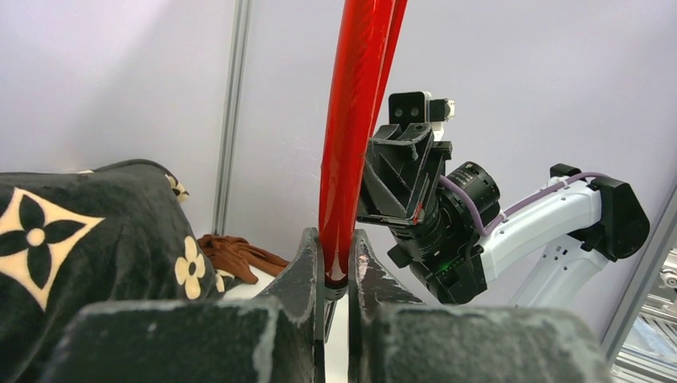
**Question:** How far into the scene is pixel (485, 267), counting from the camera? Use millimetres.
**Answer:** 392 mm

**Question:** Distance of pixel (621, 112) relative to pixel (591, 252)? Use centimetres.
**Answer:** 37.8 cm

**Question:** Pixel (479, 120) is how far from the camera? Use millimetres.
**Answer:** 750 mm

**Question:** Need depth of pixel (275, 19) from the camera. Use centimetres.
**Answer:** 87.4 cm

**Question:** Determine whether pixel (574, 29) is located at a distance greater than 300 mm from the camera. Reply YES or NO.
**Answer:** YES

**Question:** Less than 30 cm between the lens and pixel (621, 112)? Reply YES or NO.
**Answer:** NO

